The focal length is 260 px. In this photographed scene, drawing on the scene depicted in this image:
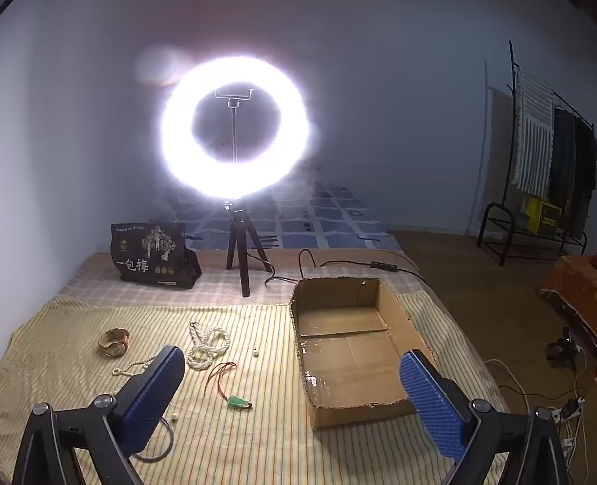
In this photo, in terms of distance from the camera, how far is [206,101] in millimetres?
425

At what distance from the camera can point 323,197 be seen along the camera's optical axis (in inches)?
55.69

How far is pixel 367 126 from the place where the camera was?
1.66 meters

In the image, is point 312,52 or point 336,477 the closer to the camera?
point 336,477

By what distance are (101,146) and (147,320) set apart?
67.6 centimetres

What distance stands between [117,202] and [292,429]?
950mm

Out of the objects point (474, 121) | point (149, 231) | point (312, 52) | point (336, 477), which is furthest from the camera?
point (474, 121)

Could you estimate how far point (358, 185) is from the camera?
182.9cm

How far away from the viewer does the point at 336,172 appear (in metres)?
1.79

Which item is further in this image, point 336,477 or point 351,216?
point 351,216

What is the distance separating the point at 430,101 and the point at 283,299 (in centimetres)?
187.8

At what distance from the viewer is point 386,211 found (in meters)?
1.91

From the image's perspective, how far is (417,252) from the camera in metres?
1.61

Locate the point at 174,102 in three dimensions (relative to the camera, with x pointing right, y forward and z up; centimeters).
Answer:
(-22.4, 39.2, 26.6)

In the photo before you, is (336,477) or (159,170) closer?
(336,477)

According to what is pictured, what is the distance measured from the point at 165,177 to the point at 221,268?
84.9cm

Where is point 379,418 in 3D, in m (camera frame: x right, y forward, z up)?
(0.101, 0.251, -0.209)

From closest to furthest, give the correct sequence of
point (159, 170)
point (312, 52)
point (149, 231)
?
point (149, 231)
point (159, 170)
point (312, 52)

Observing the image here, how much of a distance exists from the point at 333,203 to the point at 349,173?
58.9 cm

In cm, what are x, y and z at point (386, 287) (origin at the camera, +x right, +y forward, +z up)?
(16.0, 44.9, -7.9)

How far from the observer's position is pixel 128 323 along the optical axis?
1.351 feet

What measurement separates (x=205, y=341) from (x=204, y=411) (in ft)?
0.44

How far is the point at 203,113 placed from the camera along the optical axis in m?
0.44
